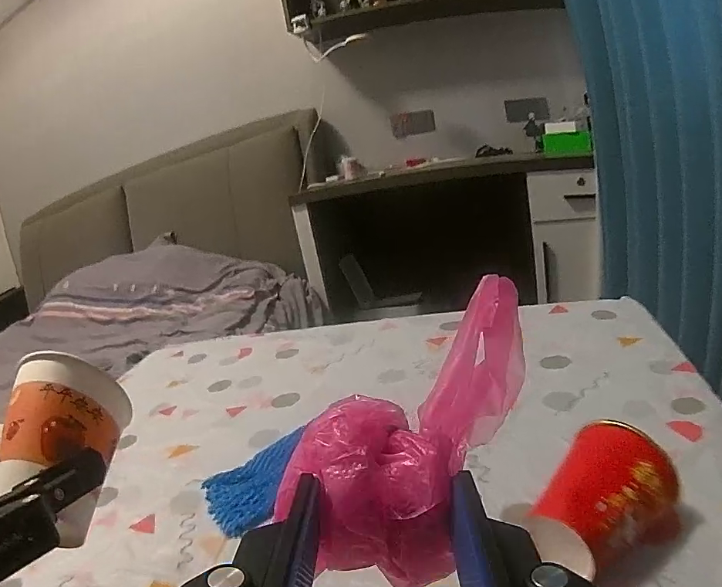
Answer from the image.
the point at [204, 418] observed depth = 499 millimetres.
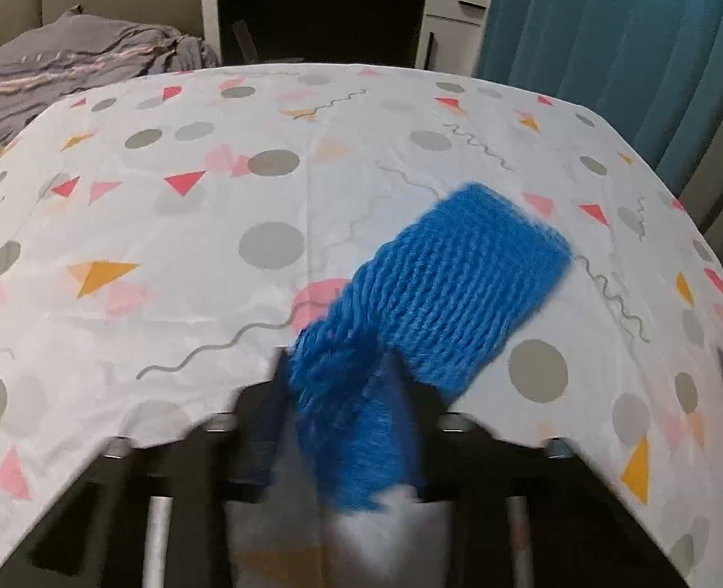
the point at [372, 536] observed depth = 96 millimetres.
